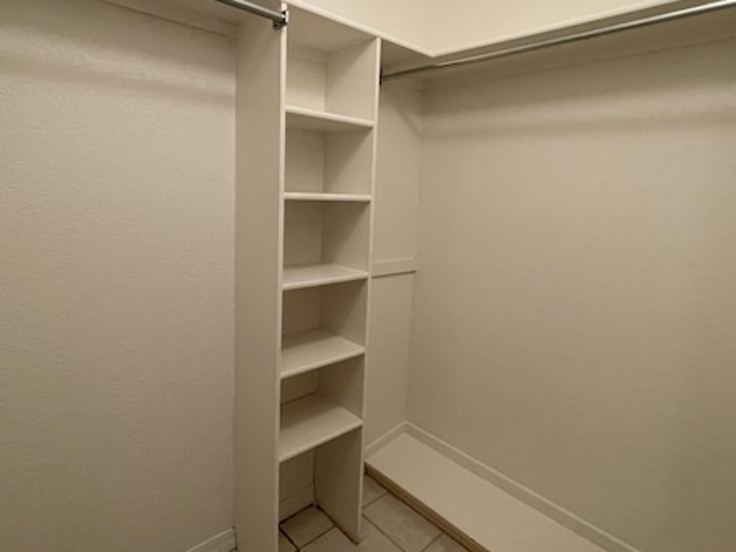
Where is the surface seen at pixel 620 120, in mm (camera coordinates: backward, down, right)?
(-1471, -619, 986)

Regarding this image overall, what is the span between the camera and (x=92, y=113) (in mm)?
1164

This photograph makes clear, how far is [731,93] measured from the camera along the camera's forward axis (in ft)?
4.07

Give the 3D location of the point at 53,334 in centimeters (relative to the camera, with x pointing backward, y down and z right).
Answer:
(-123, 16, -96)

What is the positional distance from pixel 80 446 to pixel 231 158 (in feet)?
3.56

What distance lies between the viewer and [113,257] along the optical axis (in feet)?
4.25

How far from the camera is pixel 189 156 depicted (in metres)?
1.37

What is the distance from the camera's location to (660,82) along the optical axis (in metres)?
1.36

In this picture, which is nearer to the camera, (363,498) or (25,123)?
(25,123)

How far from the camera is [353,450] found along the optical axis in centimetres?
177

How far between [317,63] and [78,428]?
1.60 m

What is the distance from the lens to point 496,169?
1.86 meters

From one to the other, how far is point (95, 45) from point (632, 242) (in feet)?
6.52

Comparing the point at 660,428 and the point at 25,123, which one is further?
the point at 660,428

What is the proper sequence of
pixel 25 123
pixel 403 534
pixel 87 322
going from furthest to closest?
pixel 403 534 → pixel 87 322 → pixel 25 123

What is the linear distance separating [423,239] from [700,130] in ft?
4.16

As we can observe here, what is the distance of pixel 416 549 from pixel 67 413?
1455mm

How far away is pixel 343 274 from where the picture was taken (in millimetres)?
1608

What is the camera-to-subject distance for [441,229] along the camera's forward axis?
212 centimetres

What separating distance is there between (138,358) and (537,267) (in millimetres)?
1649

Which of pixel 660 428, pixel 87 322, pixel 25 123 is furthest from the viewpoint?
pixel 660 428

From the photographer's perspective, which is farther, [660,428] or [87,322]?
[660,428]

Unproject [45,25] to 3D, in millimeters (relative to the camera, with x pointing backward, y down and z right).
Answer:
(-1043, -719, -919)
